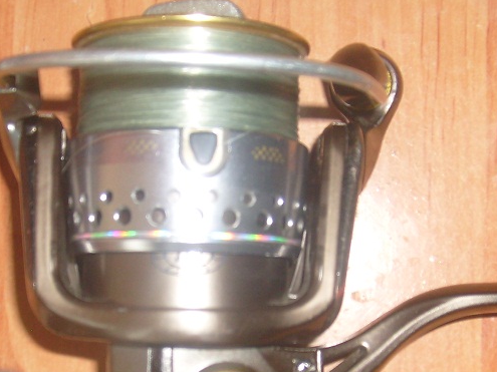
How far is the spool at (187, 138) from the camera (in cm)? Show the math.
Opposite edges: (186, 0), (186, 310)
Physical size ≈ 6.6 cm
Apparent size = 310 − 0 = 310 px
Focal length ≈ 1040 px
Distance = focal length × physical size ÷ apparent size = 1040 × 6.6 ÷ 310 = 22.1 cm
